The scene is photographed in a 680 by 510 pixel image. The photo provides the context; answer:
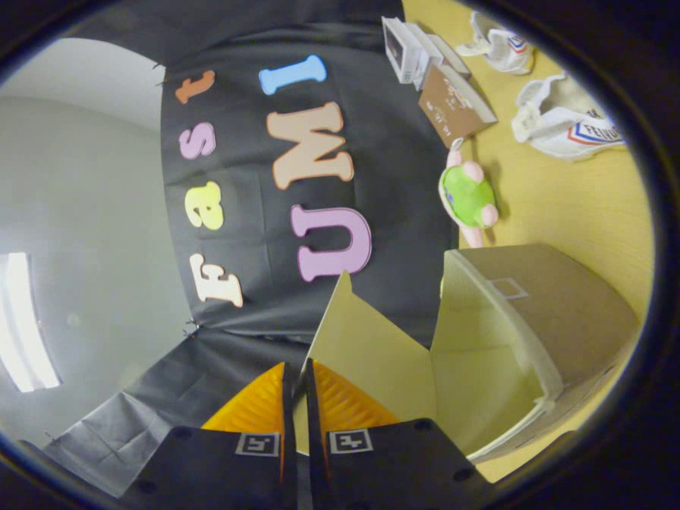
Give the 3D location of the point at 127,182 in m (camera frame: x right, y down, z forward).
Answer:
(-1.199, -0.521, 0.992)

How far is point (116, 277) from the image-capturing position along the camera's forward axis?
2.970 feet

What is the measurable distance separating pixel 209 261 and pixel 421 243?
96.9 cm

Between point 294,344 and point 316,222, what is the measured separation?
62.0cm

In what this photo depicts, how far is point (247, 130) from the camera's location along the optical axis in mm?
869

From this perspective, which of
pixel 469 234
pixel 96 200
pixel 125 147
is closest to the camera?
pixel 469 234

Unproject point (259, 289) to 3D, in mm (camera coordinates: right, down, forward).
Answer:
(-367, 181, 1086)

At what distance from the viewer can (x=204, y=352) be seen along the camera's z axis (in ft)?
3.268

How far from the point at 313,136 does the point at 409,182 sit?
0.404m

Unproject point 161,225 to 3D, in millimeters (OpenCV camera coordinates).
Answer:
(-1041, -218, 1189)

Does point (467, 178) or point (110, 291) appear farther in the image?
point (110, 291)

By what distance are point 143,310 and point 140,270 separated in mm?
267

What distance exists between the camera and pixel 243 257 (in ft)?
3.459

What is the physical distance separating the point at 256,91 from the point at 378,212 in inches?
31.06

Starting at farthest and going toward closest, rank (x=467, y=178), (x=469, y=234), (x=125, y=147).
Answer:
(x=125, y=147)
(x=469, y=234)
(x=467, y=178)

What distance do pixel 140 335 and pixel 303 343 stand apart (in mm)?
934

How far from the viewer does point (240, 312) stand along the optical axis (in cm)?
115.3

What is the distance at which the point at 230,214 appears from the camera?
1002 mm

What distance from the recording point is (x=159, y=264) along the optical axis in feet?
3.911

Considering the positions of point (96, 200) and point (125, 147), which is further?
point (125, 147)

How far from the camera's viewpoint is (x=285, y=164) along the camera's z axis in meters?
0.900

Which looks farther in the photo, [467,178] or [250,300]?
[250,300]

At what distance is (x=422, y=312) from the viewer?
952 mm
